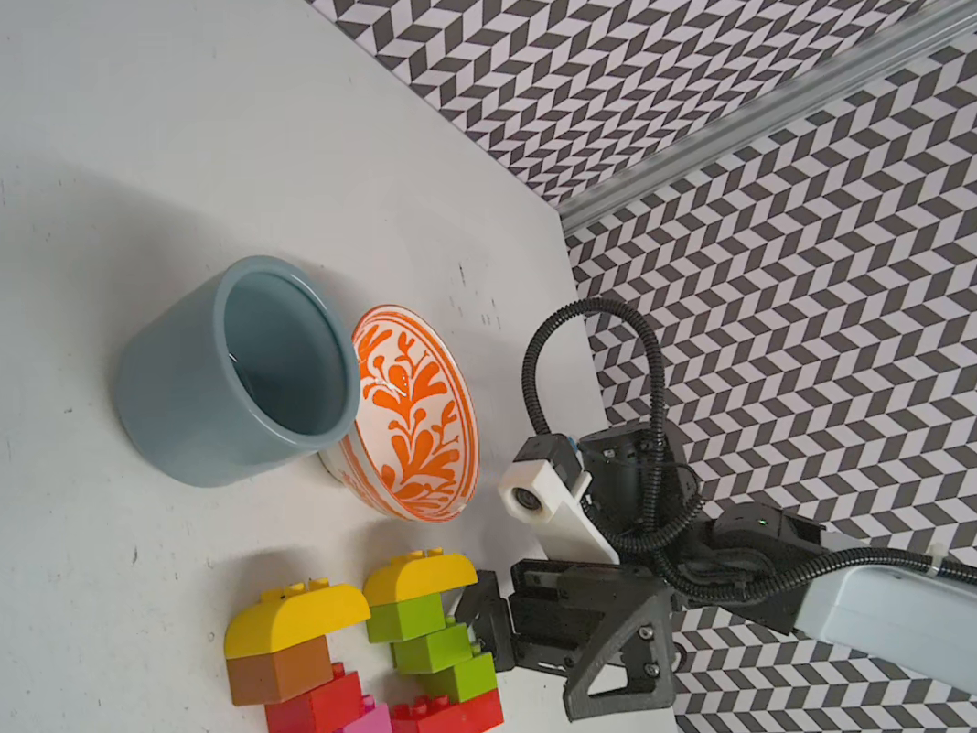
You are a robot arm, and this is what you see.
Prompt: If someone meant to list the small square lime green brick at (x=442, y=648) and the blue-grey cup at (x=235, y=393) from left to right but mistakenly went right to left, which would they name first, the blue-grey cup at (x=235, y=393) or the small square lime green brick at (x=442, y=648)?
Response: the small square lime green brick

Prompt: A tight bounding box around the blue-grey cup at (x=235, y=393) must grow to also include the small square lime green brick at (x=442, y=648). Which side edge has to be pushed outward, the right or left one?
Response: right

